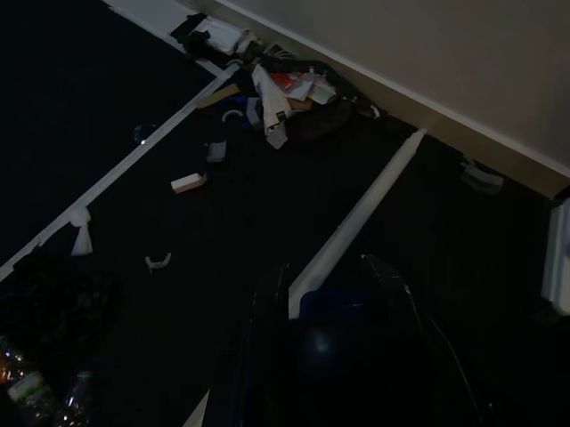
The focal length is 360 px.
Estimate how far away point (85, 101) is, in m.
1.115
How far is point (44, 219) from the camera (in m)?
0.951
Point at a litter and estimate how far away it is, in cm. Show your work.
Pixel: (194, 180)
Opposite edges: (172, 188), (206, 176)
Size in the image = √((206 − 172)² + (188 − 176)²) = 36 px
Physical size ≈ 9.0 cm
Depth = focal length × physical size / size in the image = 360 × 9.0 / 36 = 90.0 cm
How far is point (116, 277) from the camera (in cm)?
86.8
